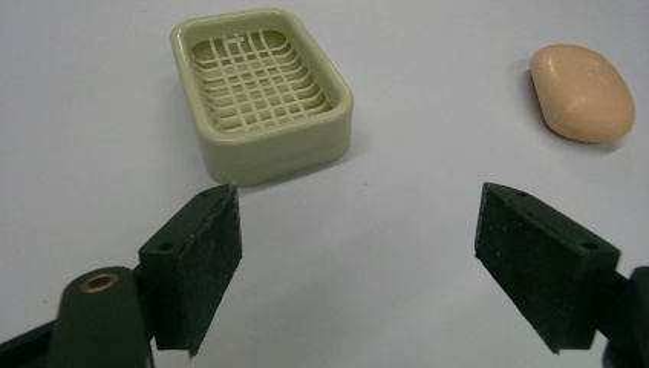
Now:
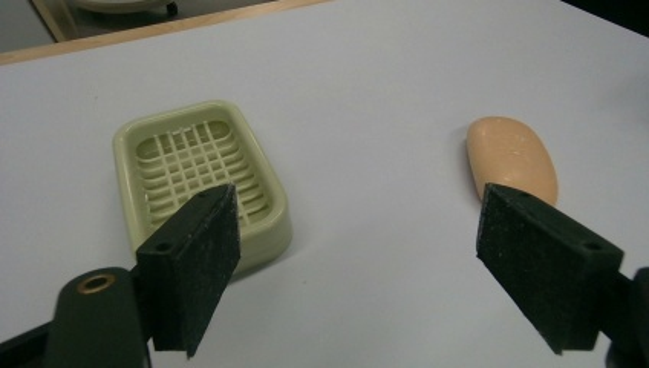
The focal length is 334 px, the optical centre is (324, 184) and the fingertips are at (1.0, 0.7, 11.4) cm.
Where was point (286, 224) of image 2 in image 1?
[351, 123]
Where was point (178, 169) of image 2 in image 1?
[236, 77]
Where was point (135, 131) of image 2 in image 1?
[191, 31]
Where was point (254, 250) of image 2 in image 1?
[318, 144]
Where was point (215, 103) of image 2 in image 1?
[271, 11]
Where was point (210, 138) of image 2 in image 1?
[265, 47]
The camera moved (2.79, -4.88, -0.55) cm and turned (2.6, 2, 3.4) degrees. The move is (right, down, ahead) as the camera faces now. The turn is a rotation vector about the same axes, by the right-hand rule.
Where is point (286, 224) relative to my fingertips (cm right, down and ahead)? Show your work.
In image 1: (351, 123)
Lens distortion: small
With the camera's turn undone = (351, 123) rotated by (-2.6, -2, -3.4) degrees = (336, 138)
Shift in y = 138 - 224 = -86 px
Pixels from centre = 138 - 184 = -46 px
Depth = (focal length * move down - pixels from centre * move ahead) / shift = (334 * (-4.88) - (-46) * (-0.55)) / (-86) = (-1629.92 - 25.3) / (-86) = -1655.22 / (-86) = 19.2 cm
Right of the camera = (x - centre x) * depth / focal length = (286 - 324) * 19.2 / 334 = -2.2 cm
Down from the camera = (y - centre y) * depth / focal length = (224 - 184) * 19.2 / 334 = 2.3 cm
From the fingertips = (right, down, depth) - fingertips = (-2.2, 2.3, 19.2) - (1.0, 0.7, 11.4) = (-3.2, 1.6, 7.8) cm
Would closing now pinch that exact spot? no
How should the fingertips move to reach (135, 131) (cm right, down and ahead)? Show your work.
In image 1: (191, 31)
Lens distortion: small
With the camera's turn undone = (191, 31) rotated by (-2.6, -2, -3.4) degrees = (172, 55)
Shift in y = 55 - 131 = -76 px
Pixels from centre = 55 - 184 = -129 px
Depth = (focal length * move down - pixels from centre * move ahead) / shift = (334 * (-4.88) - (-129) * (-0.55)) / (-76) = (-1629.92 - 70.95) / (-76) = -1700.87 / (-76) = 22.4 cm
Right of the camera = (x - centre x) * depth / focal length = (135 - 324) * 22.4 / 334 = -12.7 cm
Down from the camera = (y - centre y) * depth / focal length = (131 - 184) * 22.4 / 334 = -3.6 cm
From the fingertips = (right, down, depth) - fingertips = (-12.7, -3.6, 22.4) - (1.0, 0.7, 11.4) = (-13.7, -4.3, 11.0) cm
Would closing now pinch that exact spot? no
